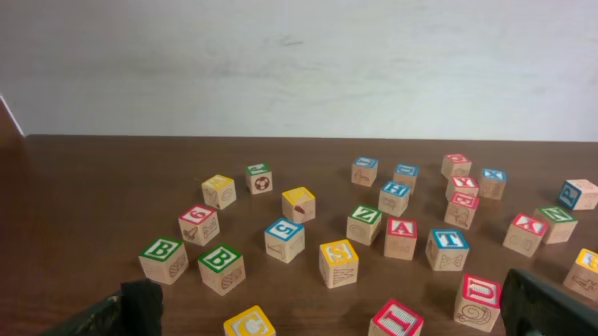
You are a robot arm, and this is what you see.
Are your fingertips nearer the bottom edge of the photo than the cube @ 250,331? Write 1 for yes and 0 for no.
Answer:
0.
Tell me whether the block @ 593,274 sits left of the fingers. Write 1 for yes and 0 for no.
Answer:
0
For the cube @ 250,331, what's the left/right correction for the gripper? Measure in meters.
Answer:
Left 0.051 m.
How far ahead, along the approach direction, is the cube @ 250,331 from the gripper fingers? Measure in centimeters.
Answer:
~9.4 cm.
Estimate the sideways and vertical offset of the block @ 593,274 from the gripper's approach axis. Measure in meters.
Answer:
Right 0.250 m, down 0.135 m.
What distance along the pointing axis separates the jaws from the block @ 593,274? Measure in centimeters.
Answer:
~15.8 cm.
